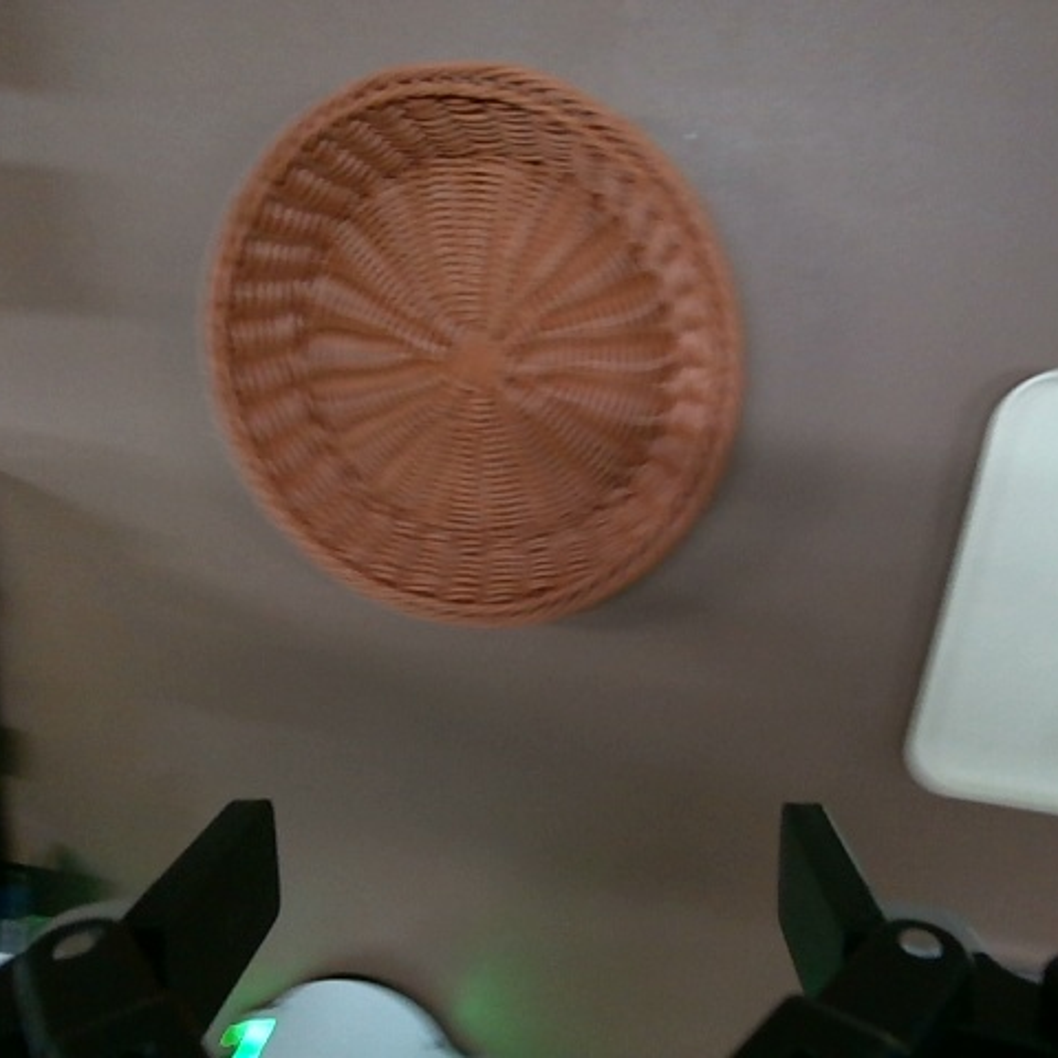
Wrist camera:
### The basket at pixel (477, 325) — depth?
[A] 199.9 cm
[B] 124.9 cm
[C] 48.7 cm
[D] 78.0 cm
C

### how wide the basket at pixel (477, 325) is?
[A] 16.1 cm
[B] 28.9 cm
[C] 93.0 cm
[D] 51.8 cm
B

